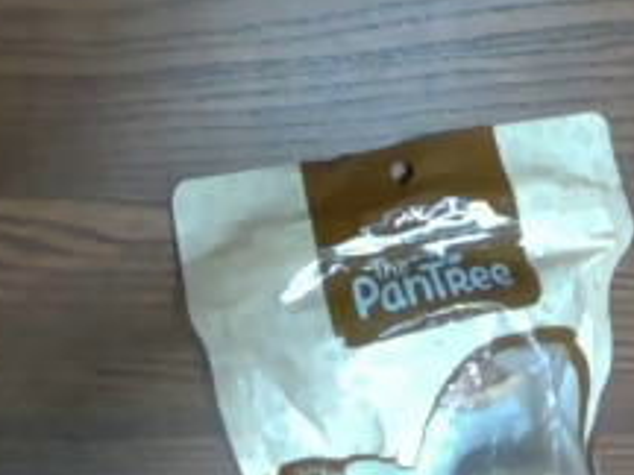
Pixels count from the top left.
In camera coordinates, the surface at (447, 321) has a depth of 30.7 centimetres.
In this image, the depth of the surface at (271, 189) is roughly 31.9 centimetres.
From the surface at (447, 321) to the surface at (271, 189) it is 7.2 centimetres.
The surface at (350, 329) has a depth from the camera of 30.5 centimetres.
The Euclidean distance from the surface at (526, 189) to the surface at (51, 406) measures 17.3 centimetres.
